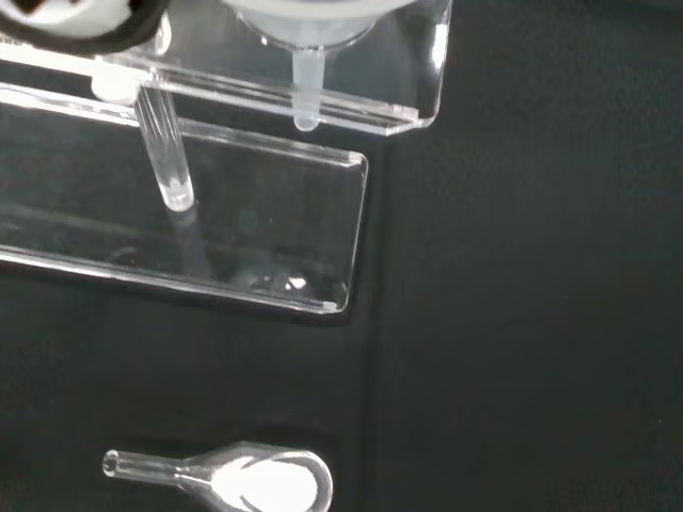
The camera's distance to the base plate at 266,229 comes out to 35.4 centimeters.
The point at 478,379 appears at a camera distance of 34.7 centimeters.
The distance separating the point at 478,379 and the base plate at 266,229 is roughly 13.9 centimeters.
